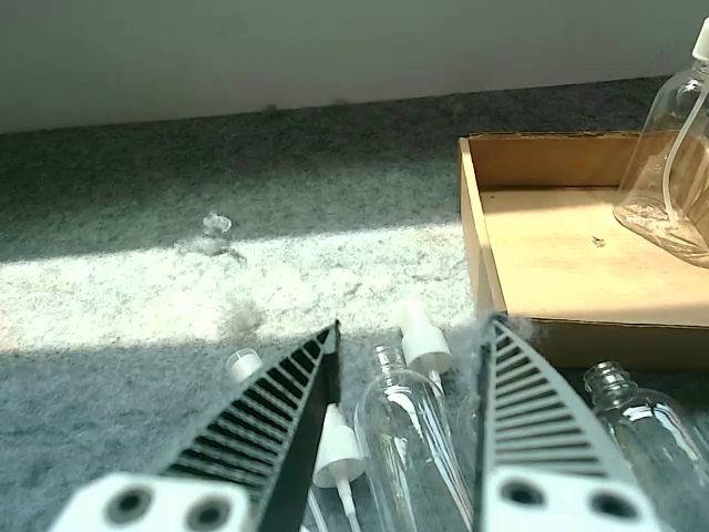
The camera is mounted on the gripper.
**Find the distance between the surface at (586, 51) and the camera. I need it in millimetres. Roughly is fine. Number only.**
433

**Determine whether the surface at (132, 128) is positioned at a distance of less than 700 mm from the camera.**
yes

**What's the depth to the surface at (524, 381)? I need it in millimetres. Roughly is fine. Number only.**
105

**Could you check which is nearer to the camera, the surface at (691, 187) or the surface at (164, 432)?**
surface at (164, 432)

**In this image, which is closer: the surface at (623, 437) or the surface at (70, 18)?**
surface at (623, 437)

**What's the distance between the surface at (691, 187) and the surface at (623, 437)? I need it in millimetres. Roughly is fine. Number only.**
190

